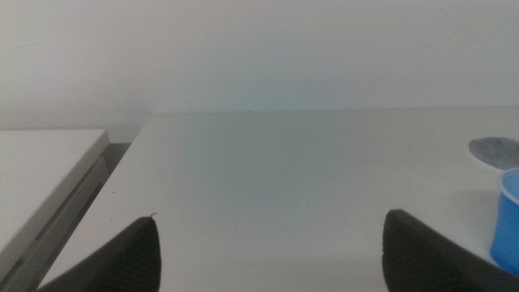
the cup lateral displacement relative to the gripper = right by 20 centimeters
the cup vertical misalignment, end effector frame = down by 12 centimeters
the cup forward distance from tips along the approach axis = 15 centimeters
